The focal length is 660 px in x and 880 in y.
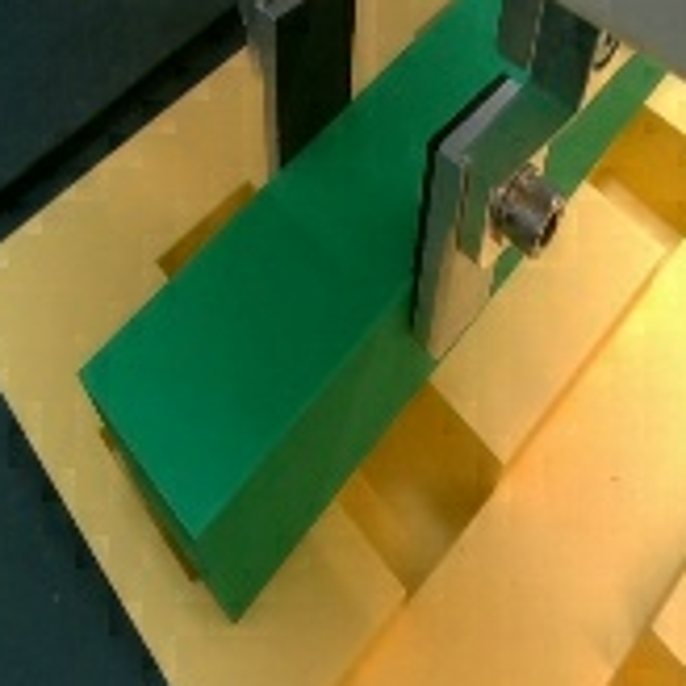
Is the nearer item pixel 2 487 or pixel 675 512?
pixel 675 512

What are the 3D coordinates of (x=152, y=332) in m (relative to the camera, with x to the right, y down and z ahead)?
(-0.037, -0.001, 0.125)

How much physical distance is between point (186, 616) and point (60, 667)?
7.2cm

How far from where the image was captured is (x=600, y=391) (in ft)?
0.563

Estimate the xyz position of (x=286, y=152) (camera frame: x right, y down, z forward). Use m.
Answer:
(-0.013, -0.033, 0.152)

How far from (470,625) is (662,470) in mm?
58

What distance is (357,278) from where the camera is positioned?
133 mm

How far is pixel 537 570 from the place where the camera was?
0.152 m

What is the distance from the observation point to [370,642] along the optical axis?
139 millimetres

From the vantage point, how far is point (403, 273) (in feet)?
0.440

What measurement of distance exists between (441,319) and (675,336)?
3.36 inches

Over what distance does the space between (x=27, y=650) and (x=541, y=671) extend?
0.145 m

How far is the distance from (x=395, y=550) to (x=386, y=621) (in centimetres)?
3.1

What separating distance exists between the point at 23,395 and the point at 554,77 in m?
0.135

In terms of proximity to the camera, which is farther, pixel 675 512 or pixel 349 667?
pixel 675 512

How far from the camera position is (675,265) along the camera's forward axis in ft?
0.615

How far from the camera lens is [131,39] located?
11.01 inches

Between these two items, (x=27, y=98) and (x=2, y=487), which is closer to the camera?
(x=2, y=487)

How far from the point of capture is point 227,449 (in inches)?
4.59

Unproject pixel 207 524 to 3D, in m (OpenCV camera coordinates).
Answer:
(-0.023, 0.023, 0.111)

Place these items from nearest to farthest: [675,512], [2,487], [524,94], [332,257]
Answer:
1. [524,94]
2. [332,257]
3. [675,512]
4. [2,487]

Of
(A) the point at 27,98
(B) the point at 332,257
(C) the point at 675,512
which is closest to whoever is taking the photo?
(B) the point at 332,257

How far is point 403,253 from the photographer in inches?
5.37
